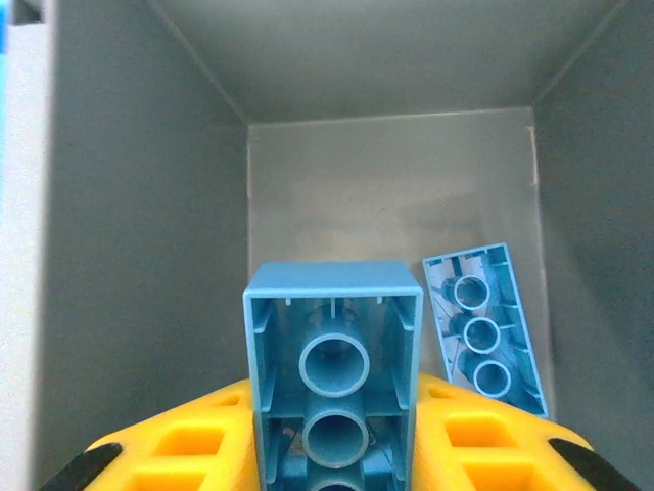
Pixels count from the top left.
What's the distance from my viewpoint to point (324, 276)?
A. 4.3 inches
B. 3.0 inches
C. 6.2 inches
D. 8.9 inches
B
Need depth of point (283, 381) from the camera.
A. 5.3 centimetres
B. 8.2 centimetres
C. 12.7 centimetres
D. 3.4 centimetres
B
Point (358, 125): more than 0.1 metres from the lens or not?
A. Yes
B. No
A
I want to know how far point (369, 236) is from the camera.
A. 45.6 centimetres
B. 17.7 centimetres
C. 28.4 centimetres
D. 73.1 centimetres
B
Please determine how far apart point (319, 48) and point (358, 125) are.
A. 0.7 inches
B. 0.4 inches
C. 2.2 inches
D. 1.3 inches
C
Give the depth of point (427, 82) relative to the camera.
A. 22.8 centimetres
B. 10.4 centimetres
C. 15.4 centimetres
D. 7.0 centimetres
C
